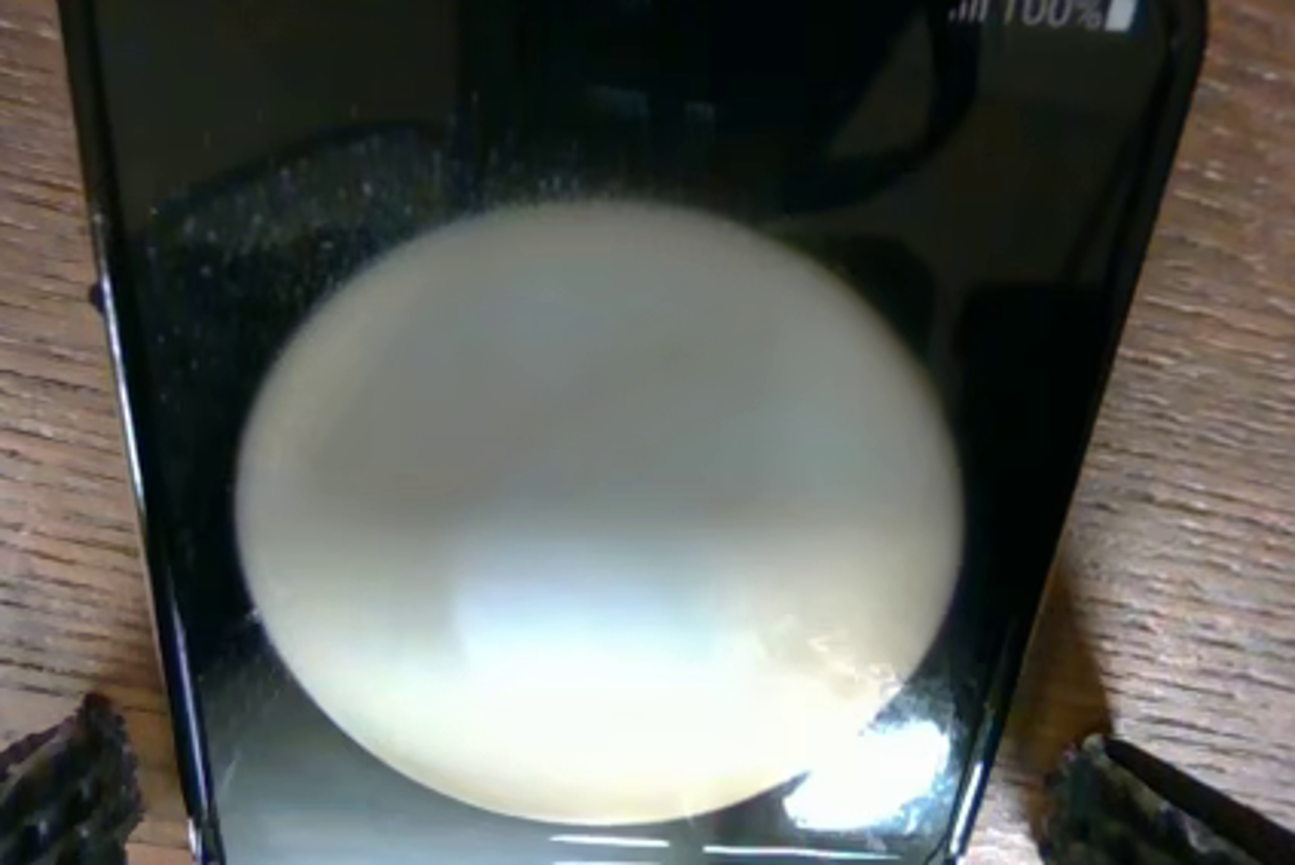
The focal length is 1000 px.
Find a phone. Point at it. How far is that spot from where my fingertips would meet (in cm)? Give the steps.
Where the fingertips would meet: at (601, 785), depth ~ 9.5 cm
Phone: at (612, 340), depth ~ 7.0 cm
Ahead = object depth - fingertip depth = 7.0 - 9.5 = -2.5 cm
Right of the fingertips ~ 0.1 cm
Down from the fingertips ~ -4.0 cm
Straight-line distance = sqrt(ahead**2 + right**2 + down**2) = sqrt((-2.5)**2 + 0.1**2 + (-4.0)**2) = 4.7 cm
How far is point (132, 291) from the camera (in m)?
0.072
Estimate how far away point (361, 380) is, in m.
0.072
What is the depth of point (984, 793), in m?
0.094
